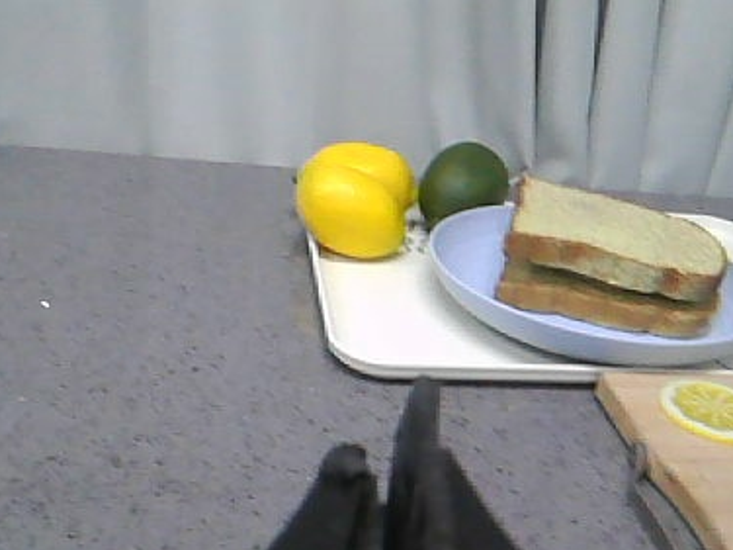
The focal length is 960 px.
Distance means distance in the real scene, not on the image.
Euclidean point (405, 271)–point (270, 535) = 29.4 centimetres
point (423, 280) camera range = 66.3 centimetres
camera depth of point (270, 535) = 41.1 centimetres
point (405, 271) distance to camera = 67.3 centimetres
